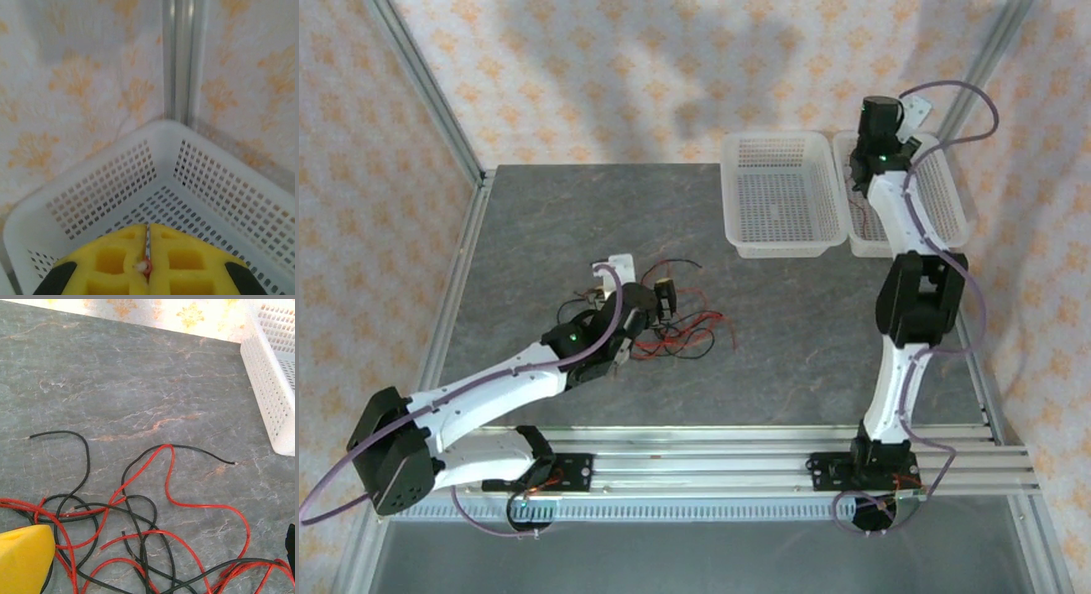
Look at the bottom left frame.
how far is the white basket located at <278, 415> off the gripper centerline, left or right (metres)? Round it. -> I'd say 0.16 metres to the right.
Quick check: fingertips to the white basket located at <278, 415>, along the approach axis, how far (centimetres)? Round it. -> The white basket located at <278, 415>: 26 centimetres.
